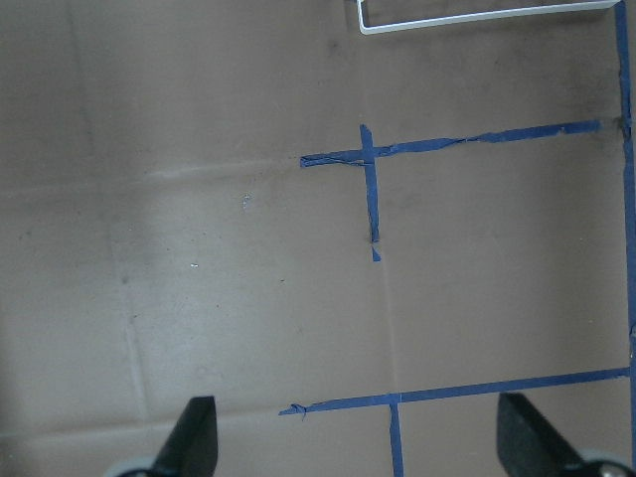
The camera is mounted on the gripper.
Question: How far off is the surface at column 446, row 154 from whoever took this picture in cm? Format: JSON
Answer: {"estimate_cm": 42.9}

Question: Work out how far the surface at column 515, row 349 is from the surface at column 231, row 141. I need it in cm. Format: JSON
Answer: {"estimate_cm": 33.8}

Question: How far is the surface at column 454, row 453 from me, looking through this camera in cm? Format: JSON
Answer: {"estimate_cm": 46.5}

Question: What's the z-distance of the surface at column 608, row 192 from the camera in cm? Format: JSON
Answer: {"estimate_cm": 43.2}

Question: Find the depth of the surface at column 231, row 141. I need it in cm. Format: JSON
Answer: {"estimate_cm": 42.8}

